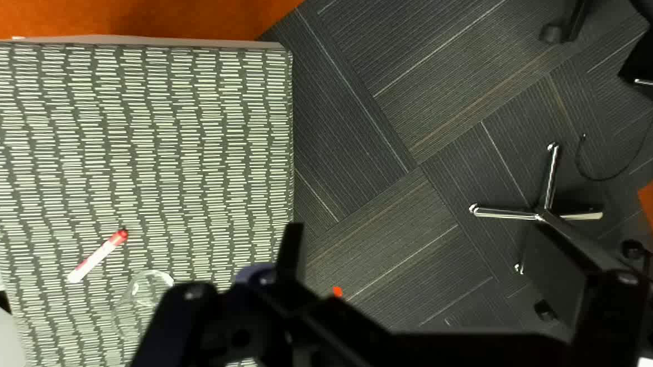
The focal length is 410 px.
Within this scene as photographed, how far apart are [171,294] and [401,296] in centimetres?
160.0

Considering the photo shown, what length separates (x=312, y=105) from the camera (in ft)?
4.380

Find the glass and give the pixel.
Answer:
[141, 302]

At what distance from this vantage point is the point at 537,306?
172.4 cm

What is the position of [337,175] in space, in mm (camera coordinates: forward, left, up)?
(1424, -39, 29)

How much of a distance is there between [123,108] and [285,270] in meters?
0.591

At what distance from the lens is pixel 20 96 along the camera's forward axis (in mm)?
601

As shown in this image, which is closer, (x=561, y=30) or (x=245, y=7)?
(x=245, y=7)

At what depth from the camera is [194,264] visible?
2.393 ft

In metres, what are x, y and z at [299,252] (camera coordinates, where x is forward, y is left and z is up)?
(0.133, 0.009, -0.022)

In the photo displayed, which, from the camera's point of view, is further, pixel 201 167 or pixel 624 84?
pixel 624 84

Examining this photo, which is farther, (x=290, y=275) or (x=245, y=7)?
(x=245, y=7)

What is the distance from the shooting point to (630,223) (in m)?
1.651

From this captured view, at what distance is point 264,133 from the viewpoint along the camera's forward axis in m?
0.665

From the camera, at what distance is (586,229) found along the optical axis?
1.637 m

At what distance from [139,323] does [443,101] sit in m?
1.106

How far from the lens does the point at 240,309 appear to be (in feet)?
0.363

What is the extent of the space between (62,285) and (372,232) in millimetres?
1017
